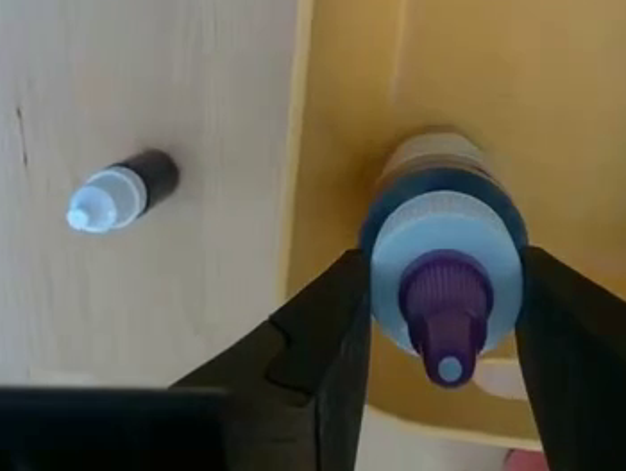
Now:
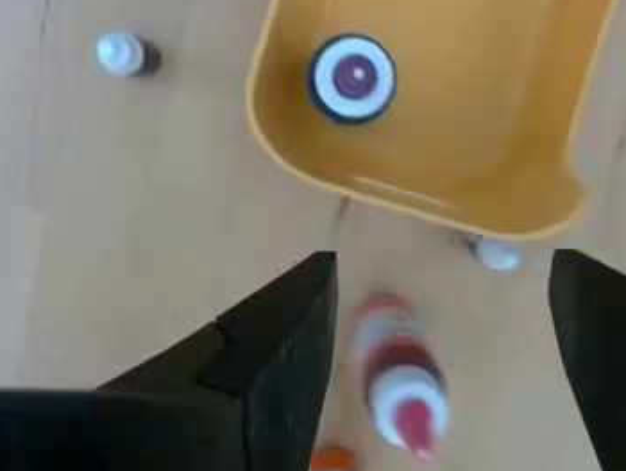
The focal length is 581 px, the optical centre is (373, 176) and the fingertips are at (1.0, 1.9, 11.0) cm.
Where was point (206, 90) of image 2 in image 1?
[247, 203]
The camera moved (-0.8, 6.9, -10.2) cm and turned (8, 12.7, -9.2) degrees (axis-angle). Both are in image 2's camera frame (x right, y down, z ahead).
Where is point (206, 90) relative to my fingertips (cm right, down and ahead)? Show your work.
Match in image 1: (247, 203)
Lens distortion: small
Corrected for the turn = (247, 203) rotated by (-8, -12.7, 9.2) degrees = (90, 257)
Disparity in y = 257 − 90 = 167 px
Pixels from centre = 257 − 176 = 81 px
Depth = (focal length × move down − pixels from centre × move ahead) / disparity = (581 × 6.9 − 81 × (-10.2)) / 167 = (4008.9 − (-826.2)) / 167 = 4835.1 / 167 = 29.0 cm
Right of the camera = (x − centre x) × depth / focal length = (206 − 373) × 29.0 / 581 = -8.3 cm
Down from the camera = (y − centre y) × depth / focal length = (90 − 176) × 29.0 / 581 = -4.3 cm
Offset = (right, down, depth) − fingertips = (-8.3, -4.3, 29.0) − (1.0, 1.9, 11.0) = (-9.3, -6.2, 18.0) cm
Between the fingers? no
